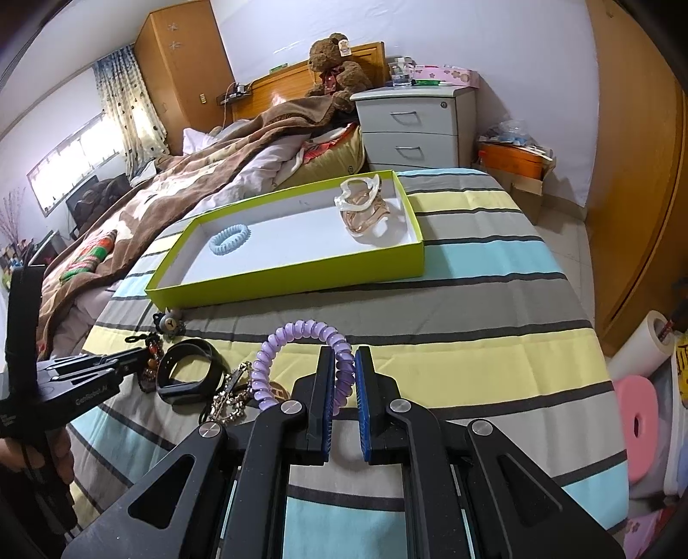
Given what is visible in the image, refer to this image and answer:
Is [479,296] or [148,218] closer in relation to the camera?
[479,296]

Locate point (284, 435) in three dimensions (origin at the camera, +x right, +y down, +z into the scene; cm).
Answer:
(-1.6, 4.1, 6.5)

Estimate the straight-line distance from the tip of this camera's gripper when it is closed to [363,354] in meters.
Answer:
0.02

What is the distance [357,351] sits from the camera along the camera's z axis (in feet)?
0.37

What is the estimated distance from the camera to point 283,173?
0.80m

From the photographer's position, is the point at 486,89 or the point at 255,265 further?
the point at 486,89

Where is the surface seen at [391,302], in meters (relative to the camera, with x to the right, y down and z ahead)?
(0.037, 0.010, 0.193)

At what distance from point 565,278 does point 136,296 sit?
1.609ft

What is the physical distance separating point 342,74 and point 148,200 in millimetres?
972

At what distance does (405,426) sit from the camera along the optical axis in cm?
6.9

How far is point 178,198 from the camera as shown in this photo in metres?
0.69

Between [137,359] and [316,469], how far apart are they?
184 millimetres

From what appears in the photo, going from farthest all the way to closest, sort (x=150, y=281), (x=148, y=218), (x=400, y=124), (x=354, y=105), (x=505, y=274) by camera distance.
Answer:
1. (x=354, y=105)
2. (x=400, y=124)
3. (x=148, y=218)
4. (x=150, y=281)
5. (x=505, y=274)

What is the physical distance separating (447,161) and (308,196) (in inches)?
29.31

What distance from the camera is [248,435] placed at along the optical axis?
0.07 metres

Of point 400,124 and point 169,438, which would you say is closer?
point 169,438

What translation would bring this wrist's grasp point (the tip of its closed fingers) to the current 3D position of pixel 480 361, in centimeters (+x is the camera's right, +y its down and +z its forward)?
(8.4, 0.8, 1.4)

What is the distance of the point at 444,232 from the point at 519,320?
115 millimetres

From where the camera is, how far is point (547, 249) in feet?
0.62

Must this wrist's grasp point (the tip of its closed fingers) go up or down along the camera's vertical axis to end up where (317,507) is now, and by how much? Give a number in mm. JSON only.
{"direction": "down", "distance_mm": 79}

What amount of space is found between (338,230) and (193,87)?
89.07 inches

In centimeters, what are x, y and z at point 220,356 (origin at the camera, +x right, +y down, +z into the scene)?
(-9.7, 5.3, 19.0)

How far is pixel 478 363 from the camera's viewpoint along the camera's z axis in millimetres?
143

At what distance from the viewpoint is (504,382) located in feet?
0.42

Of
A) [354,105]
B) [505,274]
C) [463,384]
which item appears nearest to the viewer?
[463,384]

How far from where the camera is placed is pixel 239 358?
18.6cm

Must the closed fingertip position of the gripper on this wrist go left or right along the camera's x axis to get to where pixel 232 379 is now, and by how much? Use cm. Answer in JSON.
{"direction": "left", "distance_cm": 7.7}
